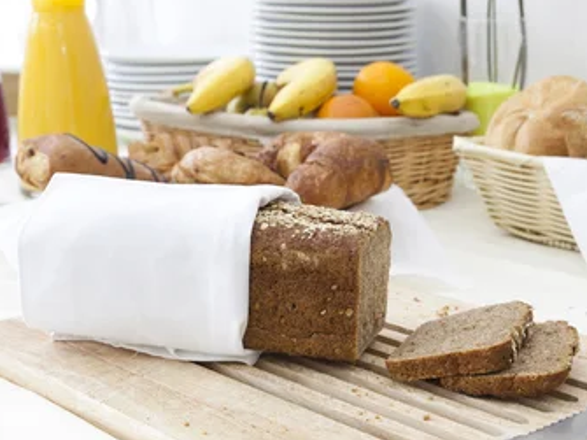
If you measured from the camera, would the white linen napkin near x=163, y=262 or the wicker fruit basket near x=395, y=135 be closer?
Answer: white linen napkin
